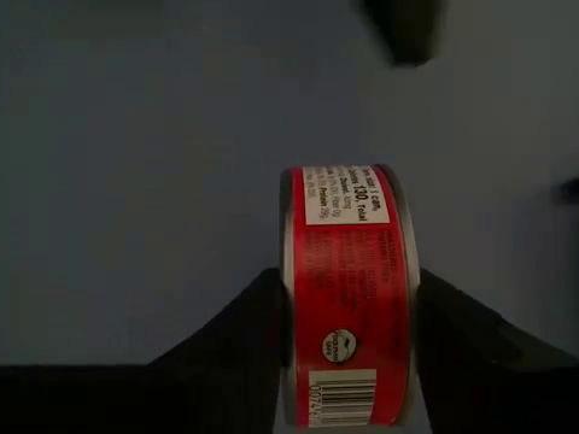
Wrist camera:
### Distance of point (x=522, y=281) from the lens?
In camera coordinates, point (x=522, y=281) has a depth of 21.4 cm.

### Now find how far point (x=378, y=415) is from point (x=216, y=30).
The straight-line distance between point (x=216, y=30) and point (x=378, y=415) is 20.6 cm.

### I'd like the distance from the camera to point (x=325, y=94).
From the lens, point (x=325, y=94) is about 22.1 cm away.

